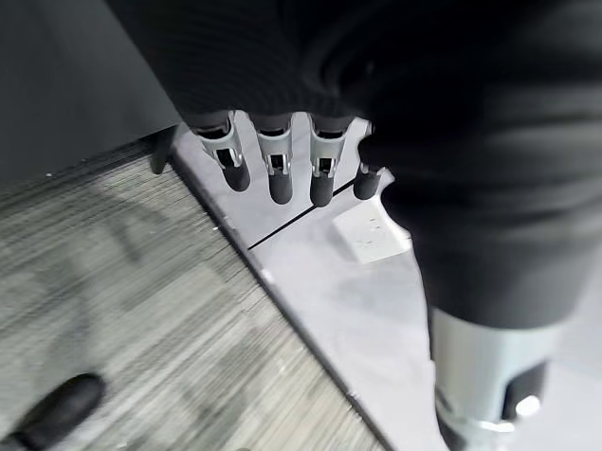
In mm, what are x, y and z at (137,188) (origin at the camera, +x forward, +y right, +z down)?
(585, -314, -71)

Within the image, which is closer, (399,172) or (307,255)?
(399,172)

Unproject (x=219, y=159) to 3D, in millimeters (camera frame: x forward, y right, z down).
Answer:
(142, -38, -31)

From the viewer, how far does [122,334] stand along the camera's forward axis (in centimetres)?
49.4

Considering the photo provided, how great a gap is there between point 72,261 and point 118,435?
0.287 metres

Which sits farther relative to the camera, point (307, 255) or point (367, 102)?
point (307, 255)

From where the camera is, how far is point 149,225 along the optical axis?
573 millimetres

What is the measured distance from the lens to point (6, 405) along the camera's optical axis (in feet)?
1.289

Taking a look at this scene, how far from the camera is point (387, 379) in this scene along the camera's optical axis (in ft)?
1.722

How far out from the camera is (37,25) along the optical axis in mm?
158

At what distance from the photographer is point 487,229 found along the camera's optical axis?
5.5cm

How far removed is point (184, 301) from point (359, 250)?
36.0 centimetres

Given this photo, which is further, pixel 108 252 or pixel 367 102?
pixel 108 252

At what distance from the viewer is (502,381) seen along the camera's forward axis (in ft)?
0.229

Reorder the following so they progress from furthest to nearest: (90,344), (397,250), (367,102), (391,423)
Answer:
(391,423)
(90,344)
(397,250)
(367,102)

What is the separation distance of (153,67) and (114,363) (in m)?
0.552

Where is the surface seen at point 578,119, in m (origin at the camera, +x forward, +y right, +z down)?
(0.043, 0.041, -0.016)

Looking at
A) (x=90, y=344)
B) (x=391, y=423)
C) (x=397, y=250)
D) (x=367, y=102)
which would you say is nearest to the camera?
(x=367, y=102)

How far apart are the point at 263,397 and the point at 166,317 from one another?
0.252 meters

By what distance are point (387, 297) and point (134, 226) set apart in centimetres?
46.7

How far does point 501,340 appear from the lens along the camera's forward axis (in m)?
0.065

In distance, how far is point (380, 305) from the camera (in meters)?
0.436

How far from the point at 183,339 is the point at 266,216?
0.278 m
